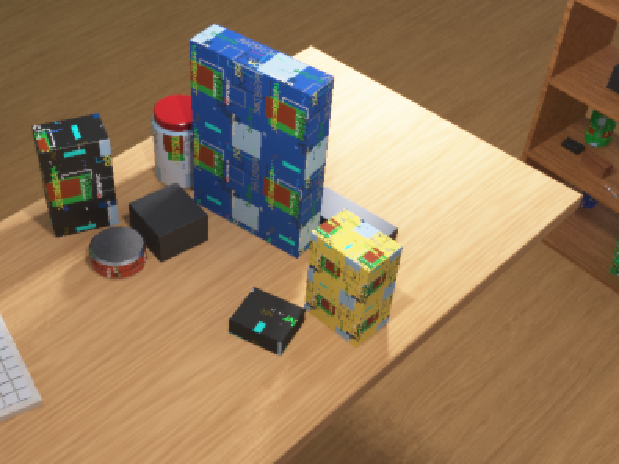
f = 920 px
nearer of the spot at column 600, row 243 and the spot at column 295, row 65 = spot at column 295, row 65
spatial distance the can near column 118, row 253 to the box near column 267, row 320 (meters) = 0.25
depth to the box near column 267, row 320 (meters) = 1.27
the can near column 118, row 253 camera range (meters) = 1.34
